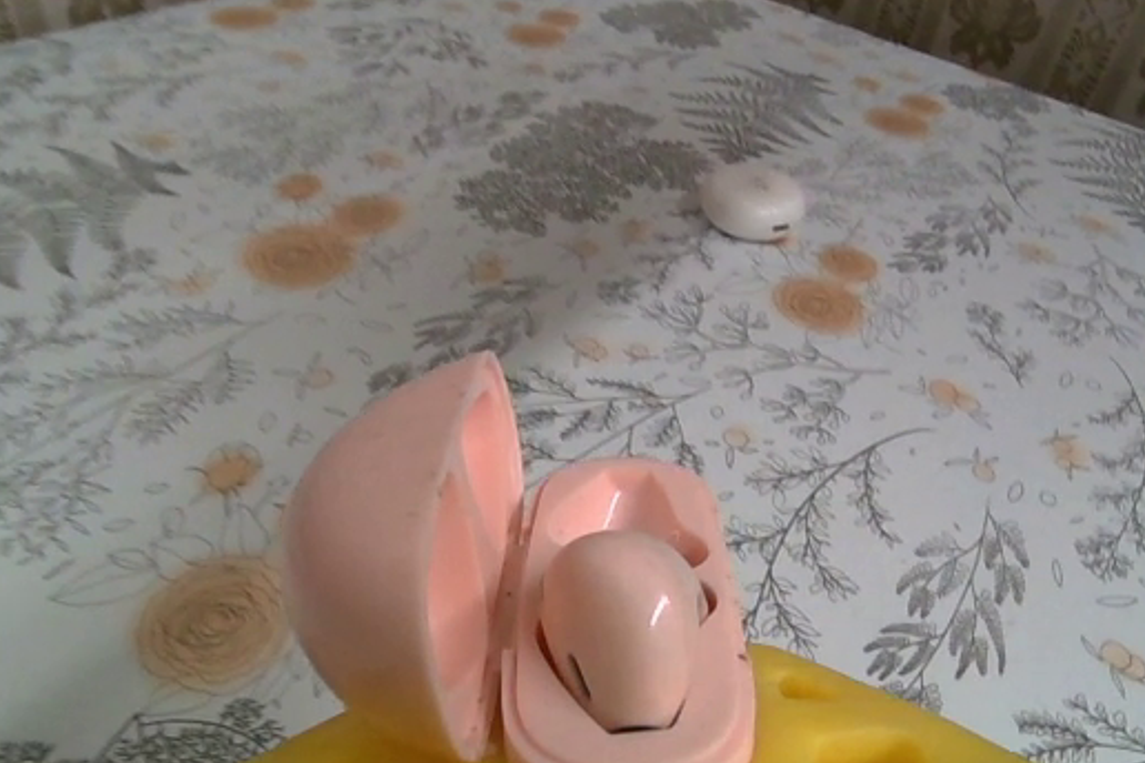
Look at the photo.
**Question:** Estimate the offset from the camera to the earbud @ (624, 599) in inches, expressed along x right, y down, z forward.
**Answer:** 0.0, 0.7, 2.6

